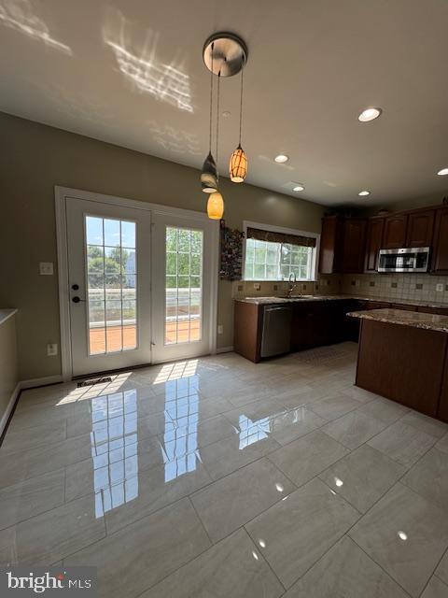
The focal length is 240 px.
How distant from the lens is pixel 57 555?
109cm

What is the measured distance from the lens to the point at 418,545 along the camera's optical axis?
1171 millimetres

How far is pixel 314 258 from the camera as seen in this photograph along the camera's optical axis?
4883mm

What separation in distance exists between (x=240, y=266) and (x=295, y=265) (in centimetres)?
143

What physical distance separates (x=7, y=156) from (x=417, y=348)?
4230mm

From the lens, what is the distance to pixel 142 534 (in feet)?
3.88

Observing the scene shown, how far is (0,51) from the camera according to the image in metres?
1.56

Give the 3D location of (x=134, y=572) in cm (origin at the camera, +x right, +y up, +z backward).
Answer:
(-38, -116, -104)

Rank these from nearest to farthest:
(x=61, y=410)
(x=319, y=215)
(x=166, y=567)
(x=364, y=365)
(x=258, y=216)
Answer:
(x=166, y=567), (x=61, y=410), (x=364, y=365), (x=258, y=216), (x=319, y=215)

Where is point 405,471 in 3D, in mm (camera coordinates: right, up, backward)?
(1189, -1128, -1604)

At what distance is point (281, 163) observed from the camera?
309 centimetres

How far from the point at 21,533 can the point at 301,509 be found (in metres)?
1.41

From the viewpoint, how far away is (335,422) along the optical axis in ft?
6.87

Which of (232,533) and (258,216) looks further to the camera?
(258,216)

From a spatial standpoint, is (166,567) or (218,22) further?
(218,22)

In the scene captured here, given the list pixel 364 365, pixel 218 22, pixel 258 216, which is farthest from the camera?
pixel 258 216

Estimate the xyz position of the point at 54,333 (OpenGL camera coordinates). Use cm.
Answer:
(-180, -36, -260)

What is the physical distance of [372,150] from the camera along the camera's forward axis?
2.65 metres

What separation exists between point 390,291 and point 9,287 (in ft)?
19.0

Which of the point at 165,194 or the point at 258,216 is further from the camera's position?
the point at 258,216

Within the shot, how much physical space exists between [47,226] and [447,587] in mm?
3631

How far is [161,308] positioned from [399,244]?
4.14m

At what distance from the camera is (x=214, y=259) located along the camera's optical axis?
351 centimetres
